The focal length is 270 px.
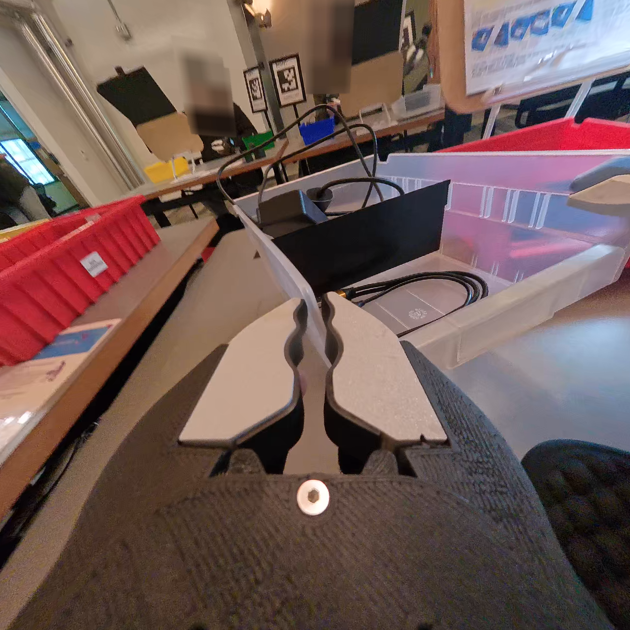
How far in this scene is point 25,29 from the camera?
3201 mm

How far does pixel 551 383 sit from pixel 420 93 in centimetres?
185.6

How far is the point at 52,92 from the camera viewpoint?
11.846 feet

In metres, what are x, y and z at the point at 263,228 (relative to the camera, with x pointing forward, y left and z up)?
(0.246, 0.048, 0.080)

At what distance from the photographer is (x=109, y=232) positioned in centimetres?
50.4

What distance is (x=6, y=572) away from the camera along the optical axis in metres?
0.219

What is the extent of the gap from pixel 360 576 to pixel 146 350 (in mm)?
470

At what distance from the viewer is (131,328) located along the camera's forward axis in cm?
38.6

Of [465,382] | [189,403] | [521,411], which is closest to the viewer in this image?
[189,403]

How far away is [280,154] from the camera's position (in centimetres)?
164.6

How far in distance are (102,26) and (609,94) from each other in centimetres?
527.6

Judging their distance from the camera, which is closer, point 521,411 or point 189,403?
point 189,403

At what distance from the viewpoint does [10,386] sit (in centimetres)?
32.2

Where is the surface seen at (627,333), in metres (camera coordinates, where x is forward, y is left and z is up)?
(0.244, -0.286, -0.017)

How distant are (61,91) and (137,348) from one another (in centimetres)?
560.7

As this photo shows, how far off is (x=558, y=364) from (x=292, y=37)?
22.039ft

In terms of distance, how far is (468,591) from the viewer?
0.130 ft

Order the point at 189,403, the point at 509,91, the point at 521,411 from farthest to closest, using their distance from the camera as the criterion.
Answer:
the point at 509,91, the point at 521,411, the point at 189,403

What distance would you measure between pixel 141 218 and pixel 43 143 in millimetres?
4897

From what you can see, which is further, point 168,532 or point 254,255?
point 254,255

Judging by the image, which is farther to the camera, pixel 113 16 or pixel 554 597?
pixel 113 16

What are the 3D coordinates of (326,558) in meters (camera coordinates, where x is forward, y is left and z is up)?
(0.043, -0.002, -0.039)

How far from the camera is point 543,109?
182.6cm
